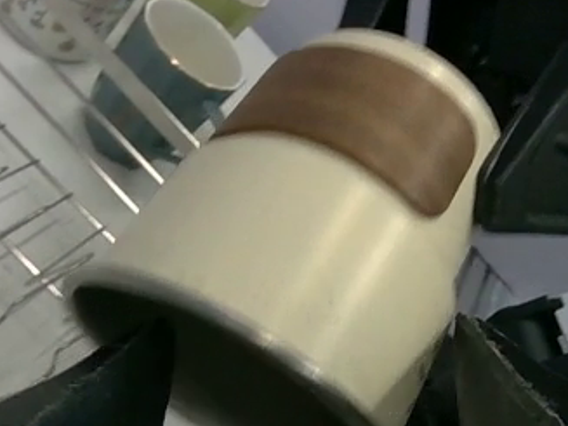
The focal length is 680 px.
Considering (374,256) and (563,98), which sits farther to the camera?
(563,98)

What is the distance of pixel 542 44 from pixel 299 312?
0.145 metres

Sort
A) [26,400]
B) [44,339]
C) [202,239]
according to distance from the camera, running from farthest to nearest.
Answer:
[44,339]
[202,239]
[26,400]

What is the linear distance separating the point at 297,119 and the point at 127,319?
0.185ft

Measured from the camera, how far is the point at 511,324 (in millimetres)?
527

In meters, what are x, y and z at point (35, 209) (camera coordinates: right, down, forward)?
(-0.162, -0.002, 0.459)

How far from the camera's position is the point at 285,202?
0.418ft

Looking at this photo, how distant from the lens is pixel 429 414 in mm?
567

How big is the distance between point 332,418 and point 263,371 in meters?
0.021

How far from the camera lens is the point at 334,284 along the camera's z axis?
0.120 metres

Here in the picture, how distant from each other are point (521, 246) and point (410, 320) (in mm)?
749

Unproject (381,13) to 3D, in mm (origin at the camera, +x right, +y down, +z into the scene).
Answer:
(34, -68, 233)

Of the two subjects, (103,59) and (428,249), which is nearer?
(428,249)

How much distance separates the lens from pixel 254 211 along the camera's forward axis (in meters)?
0.127

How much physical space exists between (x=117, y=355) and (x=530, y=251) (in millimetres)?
785

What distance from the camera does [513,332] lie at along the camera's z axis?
20.45 inches

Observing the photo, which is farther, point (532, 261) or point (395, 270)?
point (532, 261)

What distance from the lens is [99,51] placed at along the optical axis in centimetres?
44.5

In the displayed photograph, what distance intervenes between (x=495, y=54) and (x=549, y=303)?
1.157ft

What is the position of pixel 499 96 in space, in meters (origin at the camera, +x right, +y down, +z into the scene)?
(0.074, -0.040, 0.228)

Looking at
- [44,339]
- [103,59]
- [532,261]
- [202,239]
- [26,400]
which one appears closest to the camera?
[26,400]

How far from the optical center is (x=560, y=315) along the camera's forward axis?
0.511 meters

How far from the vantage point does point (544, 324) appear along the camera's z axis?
1.677 ft
